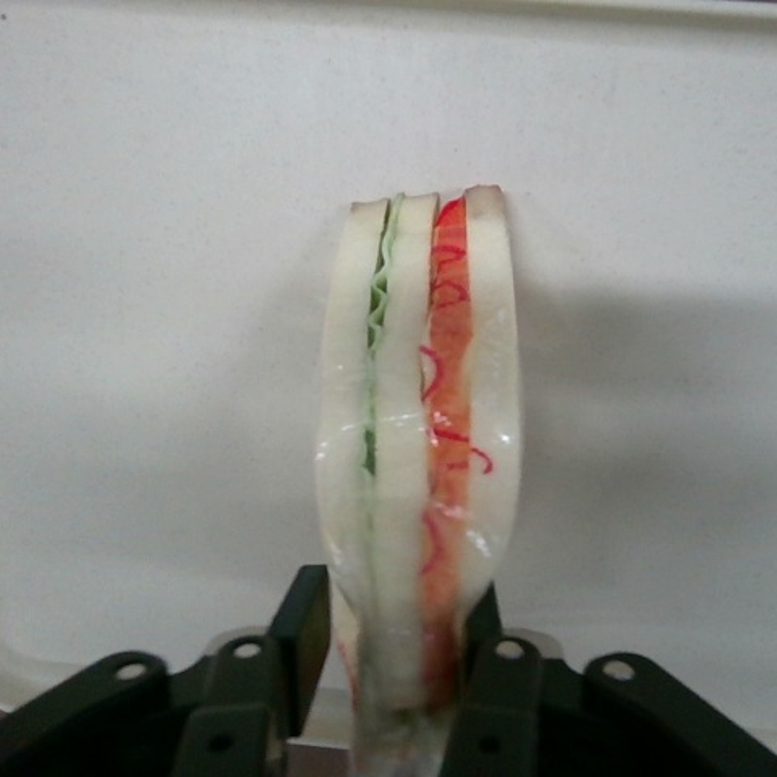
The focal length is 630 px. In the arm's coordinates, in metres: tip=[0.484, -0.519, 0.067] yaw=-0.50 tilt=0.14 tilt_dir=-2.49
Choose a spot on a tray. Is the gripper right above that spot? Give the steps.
Tray: at (726, 174)
Where the gripper would land: (398, 598)
Error right in the image ≈ 0.094 m
Error up in the image ≈ 0.106 m
Image right, in the arm's axes = (cos(yaw), sin(yaw)) = (cos(-0.50), sin(-0.50)) = (0.878, -0.479)
Image up, in the arm's axes = (-sin(yaw), cos(yaw)) = (0.479, 0.878)
Move = error right · image right + error up · image up = 0.094 · (0.878, -0.479) + 0.106 · (0.479, 0.878) = (0.133, 0.048) m
New position = tip + move = (0.484, -0.519) + (0.133, 0.048) = (0.617, -0.471) m
Length of the move = √(0.133² + 0.048²) = 0.141 m
Lined up (within 0.02 m)? 0.141 ≥ 0.02, so no
